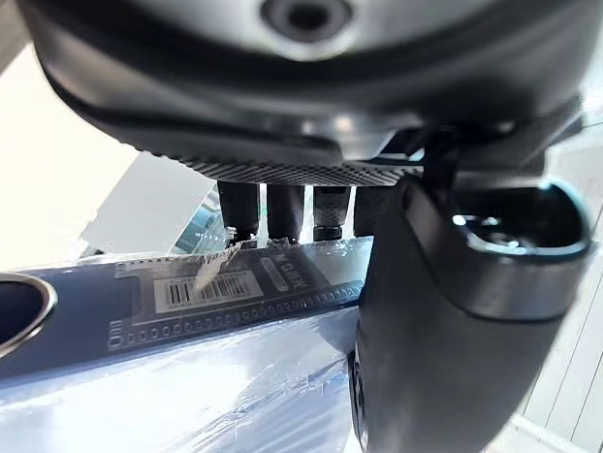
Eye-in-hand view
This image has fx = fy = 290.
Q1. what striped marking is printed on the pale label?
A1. a barcode

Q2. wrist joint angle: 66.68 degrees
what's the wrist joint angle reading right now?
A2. 66.68 degrees

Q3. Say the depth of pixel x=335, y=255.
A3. roughly 10 centimetres

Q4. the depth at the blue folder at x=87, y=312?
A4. roughly 7 centimetres

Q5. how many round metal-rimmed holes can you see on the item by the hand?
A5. just one

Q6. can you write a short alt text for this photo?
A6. a black robot hand reaches around a dark blue, plastic-wrapped file box in a bright room.

